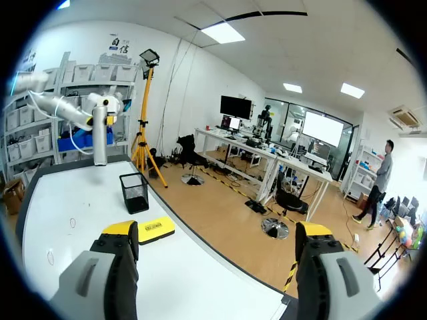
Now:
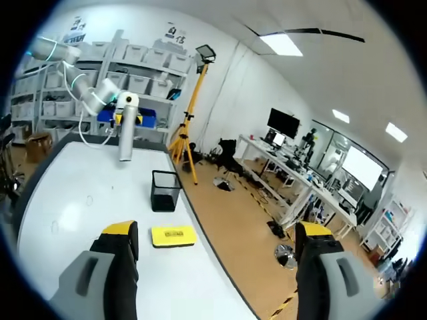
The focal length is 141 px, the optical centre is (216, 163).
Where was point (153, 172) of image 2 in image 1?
[120, 177]
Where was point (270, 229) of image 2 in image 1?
[250, 208]
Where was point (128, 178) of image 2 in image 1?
[101, 192]
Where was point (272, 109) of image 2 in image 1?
[222, 97]
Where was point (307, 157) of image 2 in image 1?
[267, 133]
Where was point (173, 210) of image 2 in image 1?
[147, 208]
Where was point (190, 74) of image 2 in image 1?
[137, 81]
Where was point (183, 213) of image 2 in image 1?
[157, 208]
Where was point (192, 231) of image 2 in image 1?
[168, 220]
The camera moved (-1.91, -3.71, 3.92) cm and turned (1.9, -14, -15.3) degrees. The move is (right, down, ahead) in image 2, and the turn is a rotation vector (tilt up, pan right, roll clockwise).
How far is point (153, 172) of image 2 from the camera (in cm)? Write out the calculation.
In image 1: (120, 177)
Lens distortion: too large to triangulate
Depth ~ 36.8 cm
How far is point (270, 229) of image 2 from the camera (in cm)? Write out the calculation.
In image 1: (250, 208)
Lens distortion: too large to triangulate
Depth ~ 161.6 cm
